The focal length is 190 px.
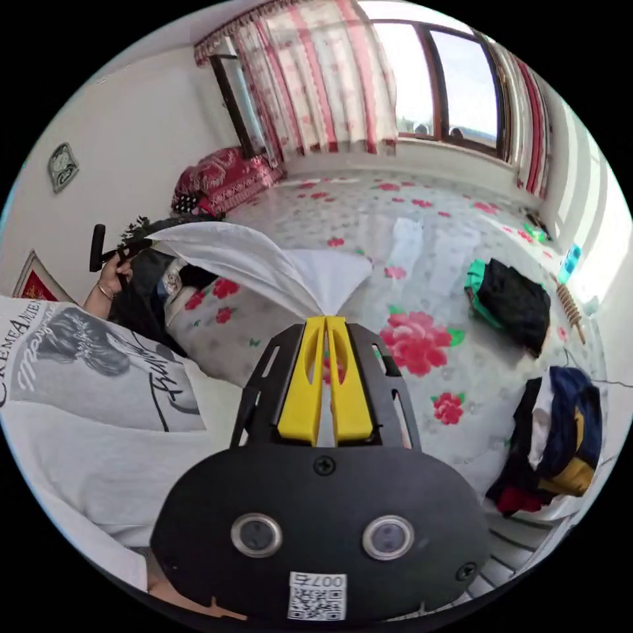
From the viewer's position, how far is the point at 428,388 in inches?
15.08

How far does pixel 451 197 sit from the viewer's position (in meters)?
0.954

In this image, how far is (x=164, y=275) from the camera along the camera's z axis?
749 millimetres

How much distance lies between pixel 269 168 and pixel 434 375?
7.812 feet

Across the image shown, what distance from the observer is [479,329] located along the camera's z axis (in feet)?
1.408

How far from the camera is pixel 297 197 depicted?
4.226ft

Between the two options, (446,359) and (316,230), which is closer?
(446,359)

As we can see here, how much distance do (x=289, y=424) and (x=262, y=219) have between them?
4.487ft

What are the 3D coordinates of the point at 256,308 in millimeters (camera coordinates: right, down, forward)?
(-203, -55, 625)

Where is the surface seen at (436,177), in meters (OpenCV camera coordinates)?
(1.095, -1.319, 1.126)

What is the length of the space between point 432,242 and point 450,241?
0.104 m

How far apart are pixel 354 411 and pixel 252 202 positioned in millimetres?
1944

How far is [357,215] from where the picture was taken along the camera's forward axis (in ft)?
3.011

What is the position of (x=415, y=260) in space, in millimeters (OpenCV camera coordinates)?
(395, -251, 639)

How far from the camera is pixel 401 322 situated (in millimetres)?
503

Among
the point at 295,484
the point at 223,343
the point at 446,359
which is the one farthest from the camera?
the point at 223,343

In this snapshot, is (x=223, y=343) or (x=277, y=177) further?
(x=277, y=177)

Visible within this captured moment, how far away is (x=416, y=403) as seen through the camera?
1.216ft

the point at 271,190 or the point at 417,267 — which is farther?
the point at 271,190

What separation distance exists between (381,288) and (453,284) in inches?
10.72

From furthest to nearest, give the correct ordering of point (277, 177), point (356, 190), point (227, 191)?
1. point (277, 177)
2. point (227, 191)
3. point (356, 190)

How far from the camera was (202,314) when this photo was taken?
679mm

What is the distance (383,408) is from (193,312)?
0.845 metres
